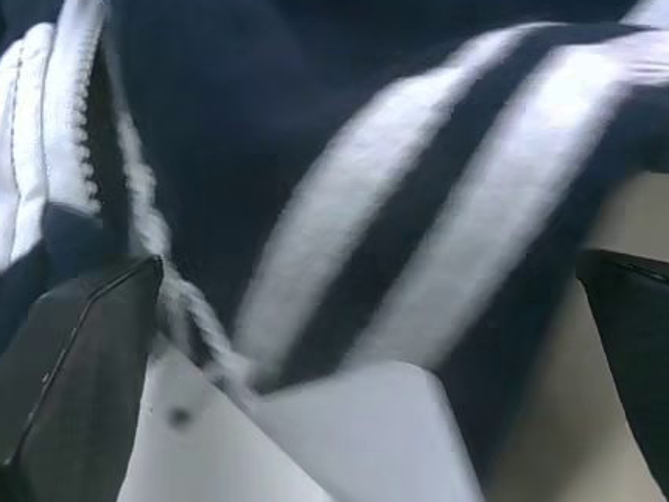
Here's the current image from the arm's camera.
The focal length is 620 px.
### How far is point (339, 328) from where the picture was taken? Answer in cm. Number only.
10.2

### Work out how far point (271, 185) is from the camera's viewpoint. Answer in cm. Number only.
10.3

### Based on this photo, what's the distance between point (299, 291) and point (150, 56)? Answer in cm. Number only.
5.4

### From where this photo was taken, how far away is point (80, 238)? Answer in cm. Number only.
11.2

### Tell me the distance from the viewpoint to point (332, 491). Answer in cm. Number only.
8.8

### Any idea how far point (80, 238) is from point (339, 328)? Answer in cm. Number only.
5.2

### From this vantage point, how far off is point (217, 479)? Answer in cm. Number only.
9.2

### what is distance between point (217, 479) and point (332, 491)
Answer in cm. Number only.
1.8

